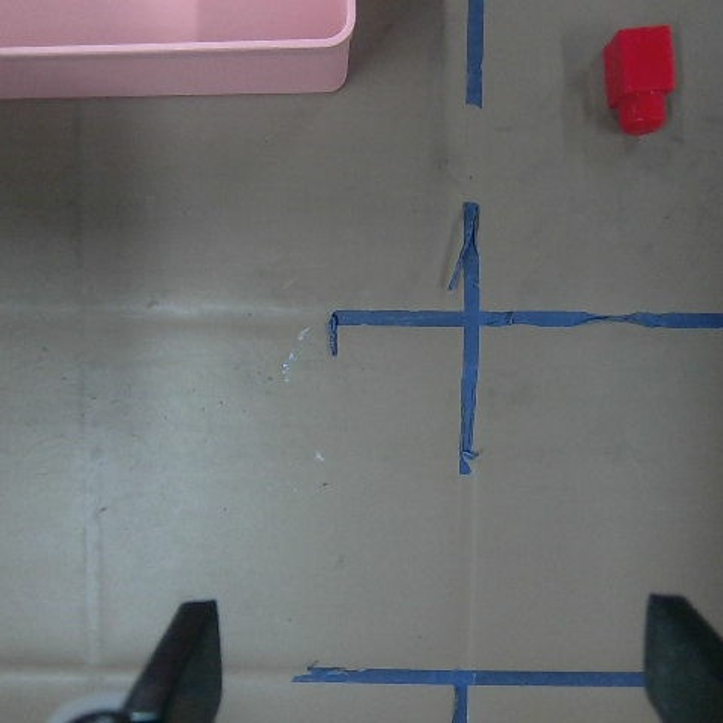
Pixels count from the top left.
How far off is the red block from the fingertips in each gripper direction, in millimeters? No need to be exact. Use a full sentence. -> The move is 138 millimetres to the right, 199 millimetres up and 269 millimetres forward.
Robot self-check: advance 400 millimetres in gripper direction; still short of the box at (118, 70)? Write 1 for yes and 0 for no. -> 0
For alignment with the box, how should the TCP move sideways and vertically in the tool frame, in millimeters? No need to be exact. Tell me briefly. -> 152 millimetres to the left and 192 millimetres up.
